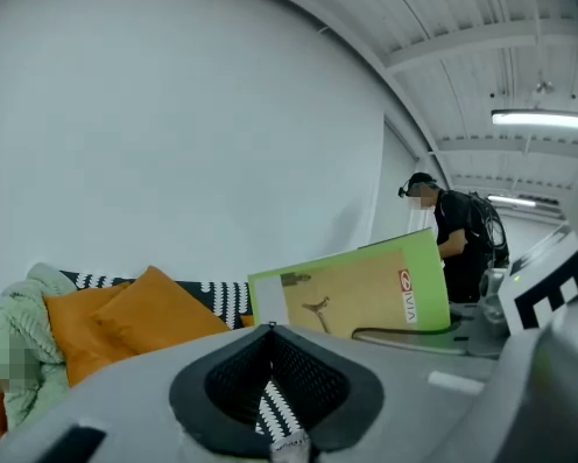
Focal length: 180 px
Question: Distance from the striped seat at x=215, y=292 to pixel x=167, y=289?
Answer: 10.1in.

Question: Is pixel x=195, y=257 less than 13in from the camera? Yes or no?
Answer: No.

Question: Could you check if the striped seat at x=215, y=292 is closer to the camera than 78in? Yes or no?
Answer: Yes.

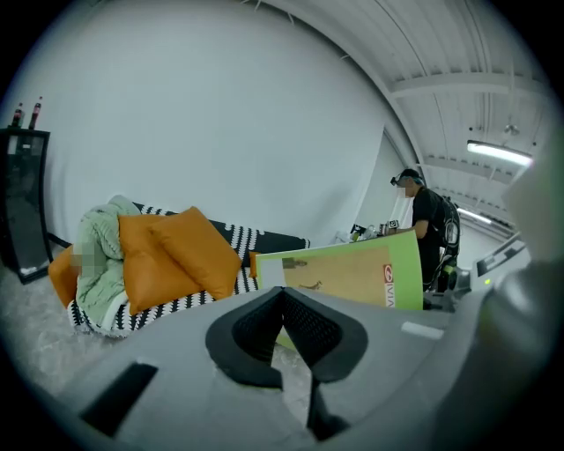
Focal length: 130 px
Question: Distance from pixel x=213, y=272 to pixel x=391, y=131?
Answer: 108.6in.

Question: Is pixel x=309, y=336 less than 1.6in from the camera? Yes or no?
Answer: No.

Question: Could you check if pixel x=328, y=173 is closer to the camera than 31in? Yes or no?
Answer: No.

